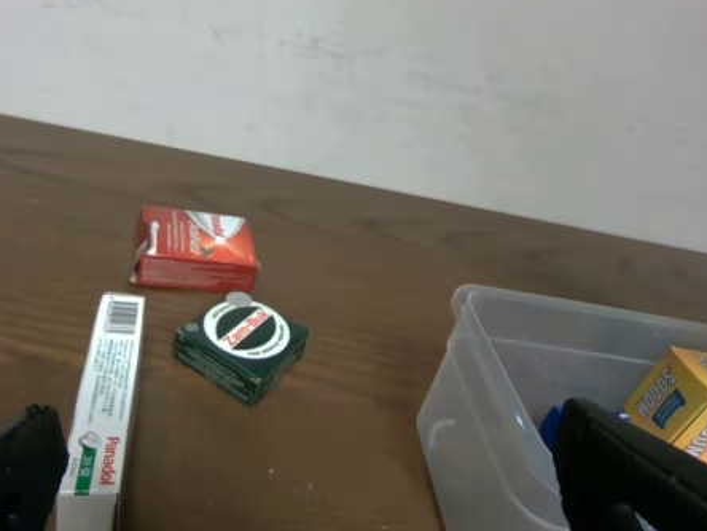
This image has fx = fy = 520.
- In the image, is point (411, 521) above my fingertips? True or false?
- False.
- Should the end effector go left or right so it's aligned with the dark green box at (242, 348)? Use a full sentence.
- For alignment with the dark green box at (242, 348), the direction of travel is left.
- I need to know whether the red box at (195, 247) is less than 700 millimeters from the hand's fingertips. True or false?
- True
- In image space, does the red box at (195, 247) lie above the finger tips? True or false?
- True.
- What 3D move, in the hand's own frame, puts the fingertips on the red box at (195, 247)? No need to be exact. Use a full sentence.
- In the end effector's frame, the offset from the fingertips to the red box at (195, 247) is 8 centimeters to the left, 10 centimeters down and 27 centimeters forward.
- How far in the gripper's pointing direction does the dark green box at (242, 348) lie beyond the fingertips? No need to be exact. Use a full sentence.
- Counting only the direction the gripper points, the dark green box at (242, 348) is ahead of the jaw tips by 19 centimeters.
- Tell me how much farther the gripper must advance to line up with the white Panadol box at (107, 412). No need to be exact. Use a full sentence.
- Projected onto the approach axis, the distance from the fingertips to the white Panadol box at (107, 412) comes to 10 centimeters.
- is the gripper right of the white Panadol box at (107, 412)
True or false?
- True
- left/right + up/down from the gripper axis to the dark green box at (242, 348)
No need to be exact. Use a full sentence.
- The in-plane displacement from the gripper axis to the dark green box at (242, 348) amounts to 3 centimeters to the left and 12 centimeters down.
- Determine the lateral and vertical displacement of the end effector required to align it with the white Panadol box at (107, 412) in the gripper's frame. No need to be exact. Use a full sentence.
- The alignment correction needed for the white Panadol box at (107, 412) in the gripper's frame is 8 centimeters to the left and 9 centimeters down.
